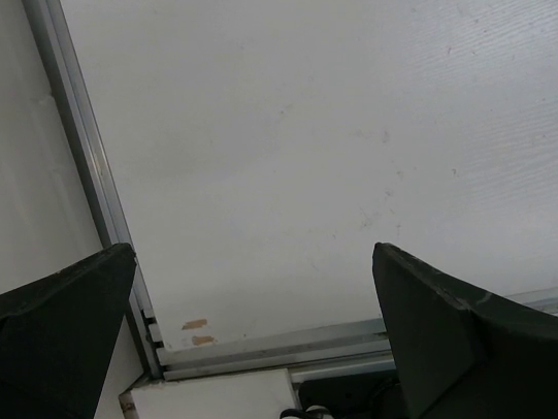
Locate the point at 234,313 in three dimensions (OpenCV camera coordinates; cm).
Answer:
(-4.6, 10.7, 41.5)

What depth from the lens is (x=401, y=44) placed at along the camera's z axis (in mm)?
335

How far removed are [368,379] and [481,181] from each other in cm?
20.8

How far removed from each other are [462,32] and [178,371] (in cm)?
43.2

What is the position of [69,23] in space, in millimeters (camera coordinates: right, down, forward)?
(-223, -198, 418)

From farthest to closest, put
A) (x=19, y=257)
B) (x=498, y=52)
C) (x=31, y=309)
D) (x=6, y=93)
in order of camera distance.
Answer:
(x=6, y=93)
(x=19, y=257)
(x=498, y=52)
(x=31, y=309)

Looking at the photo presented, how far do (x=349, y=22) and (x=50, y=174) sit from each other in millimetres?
362

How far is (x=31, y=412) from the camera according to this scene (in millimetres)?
86

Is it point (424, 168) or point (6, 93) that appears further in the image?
point (6, 93)

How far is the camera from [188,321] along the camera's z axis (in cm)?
43.0

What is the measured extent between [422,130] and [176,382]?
14.37 inches

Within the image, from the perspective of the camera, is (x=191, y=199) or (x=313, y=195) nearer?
(x=313, y=195)

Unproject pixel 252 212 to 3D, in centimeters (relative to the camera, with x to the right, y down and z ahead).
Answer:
(-2.6, 0.3, 39.5)

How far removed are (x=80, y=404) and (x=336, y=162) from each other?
29.7cm

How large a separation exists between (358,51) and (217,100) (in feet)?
0.453

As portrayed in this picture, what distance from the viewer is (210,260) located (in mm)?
413

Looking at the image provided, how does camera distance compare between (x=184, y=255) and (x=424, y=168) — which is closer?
(x=424, y=168)

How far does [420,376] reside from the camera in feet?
0.350

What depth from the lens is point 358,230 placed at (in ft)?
1.219

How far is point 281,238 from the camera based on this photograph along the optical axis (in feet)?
1.283

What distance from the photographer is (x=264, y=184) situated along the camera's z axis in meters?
0.388

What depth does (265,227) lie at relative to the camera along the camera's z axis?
39.4 centimetres

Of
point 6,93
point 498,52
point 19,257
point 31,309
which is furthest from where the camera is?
point 6,93
